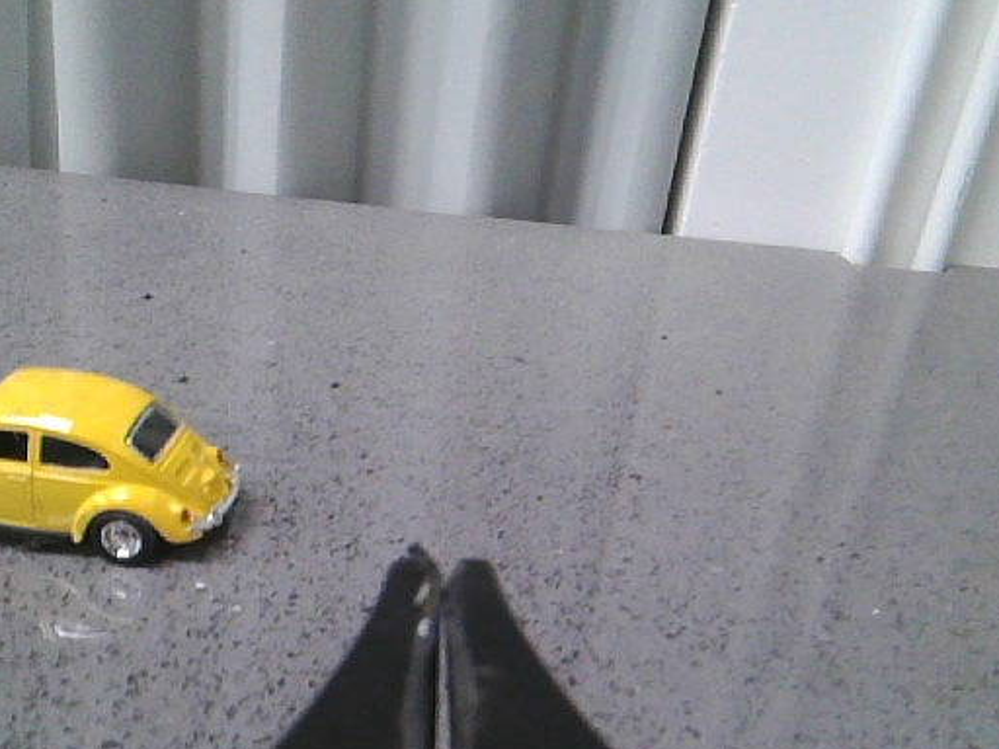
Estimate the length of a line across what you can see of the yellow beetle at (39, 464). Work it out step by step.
Physical span ≈ 4.7 cm
Opposite edges: (31, 527), (53, 368)
Span in the image = √((53 - 31)² + (527 - 368)²) = 161 px
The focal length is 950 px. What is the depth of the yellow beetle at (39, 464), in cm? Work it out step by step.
Distance = focal length · physical span / span in the image = 950 · 4.7 / 161 = 27.7 cm
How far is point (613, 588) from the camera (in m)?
0.284
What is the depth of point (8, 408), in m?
0.267
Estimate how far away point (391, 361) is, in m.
0.416
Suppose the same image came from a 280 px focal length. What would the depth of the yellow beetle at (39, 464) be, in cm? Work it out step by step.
Distance = focal length · physical span / span in the image = 280 · 4.7 / 161 = 8.2 cm
